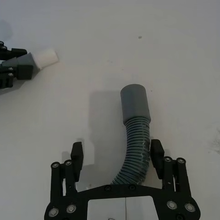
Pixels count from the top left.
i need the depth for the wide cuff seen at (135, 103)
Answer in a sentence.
In this image, the depth of the wide cuff seen at (135, 103) is roughly 17.8 centimeters.
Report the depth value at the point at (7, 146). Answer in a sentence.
From the lens, the point at (7, 146) is about 20.7 centimeters away.
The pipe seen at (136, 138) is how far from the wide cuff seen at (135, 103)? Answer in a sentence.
distance from the wide cuff seen at (135, 103) to the pipe seen at (136, 138) is roughly 3.4 centimeters
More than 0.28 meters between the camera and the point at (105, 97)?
no
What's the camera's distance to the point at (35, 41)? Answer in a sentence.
The range from the camera to the point at (35, 41) is 27.3 centimeters.
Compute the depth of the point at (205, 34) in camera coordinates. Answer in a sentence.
The distance between the lens and the point at (205, 34) is 24.4 centimeters.
